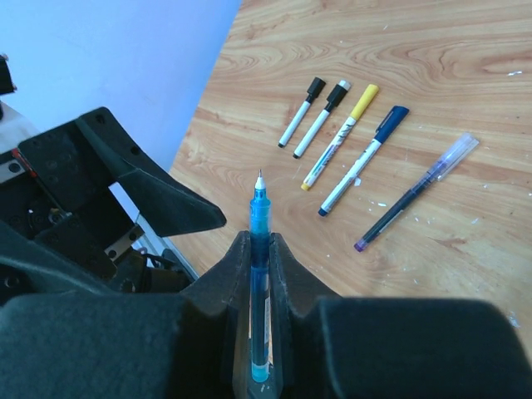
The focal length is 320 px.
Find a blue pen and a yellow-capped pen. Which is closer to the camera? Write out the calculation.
Blue pen: at (259, 205), depth ≈ 13.5 cm
Yellow-capped pen: at (371, 89), depth ≈ 35.6 cm
Comparison: 13.5 < 35.6
Answer: blue pen
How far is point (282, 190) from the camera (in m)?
0.430
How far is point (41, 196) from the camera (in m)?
0.203
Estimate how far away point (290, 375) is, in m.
0.059
